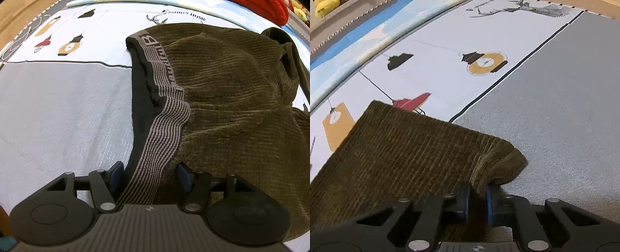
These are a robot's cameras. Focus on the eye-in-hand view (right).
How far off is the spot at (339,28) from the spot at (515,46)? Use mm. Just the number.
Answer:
1114
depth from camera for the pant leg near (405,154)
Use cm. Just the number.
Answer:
21.4
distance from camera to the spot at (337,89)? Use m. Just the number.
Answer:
0.400
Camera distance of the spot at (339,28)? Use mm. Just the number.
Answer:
916
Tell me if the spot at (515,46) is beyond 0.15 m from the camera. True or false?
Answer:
True.
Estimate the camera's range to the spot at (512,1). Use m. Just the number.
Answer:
0.458
